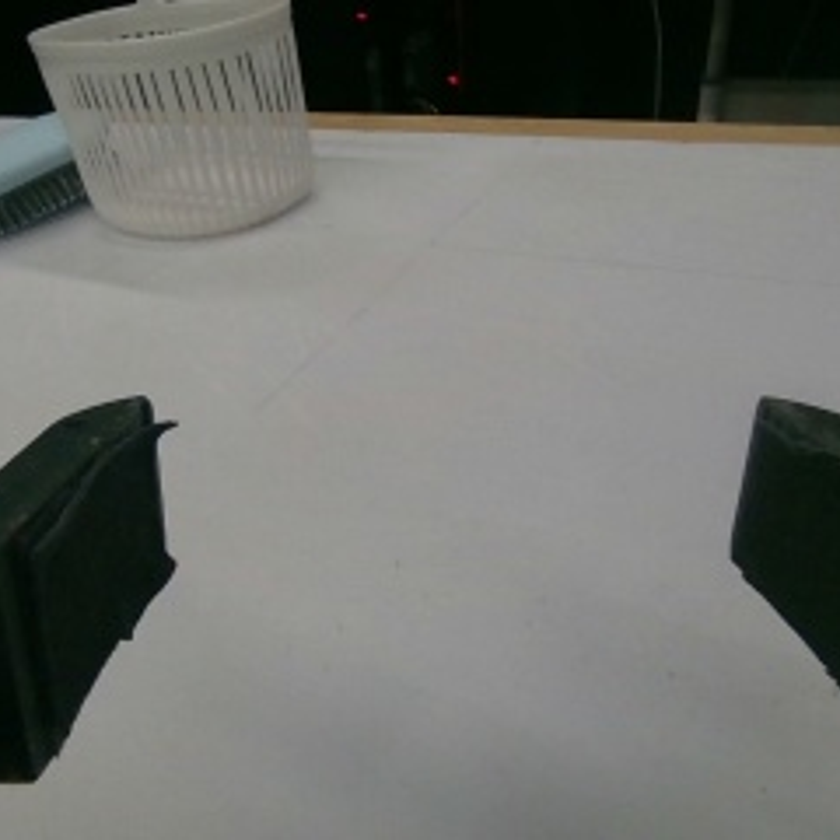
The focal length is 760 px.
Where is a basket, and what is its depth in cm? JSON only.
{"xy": [169, 75], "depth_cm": 32.5}
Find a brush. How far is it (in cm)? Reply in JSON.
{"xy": [5, 183], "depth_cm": 40.1}
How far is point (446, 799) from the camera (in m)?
0.14
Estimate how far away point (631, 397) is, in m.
0.24
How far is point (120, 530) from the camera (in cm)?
8.2
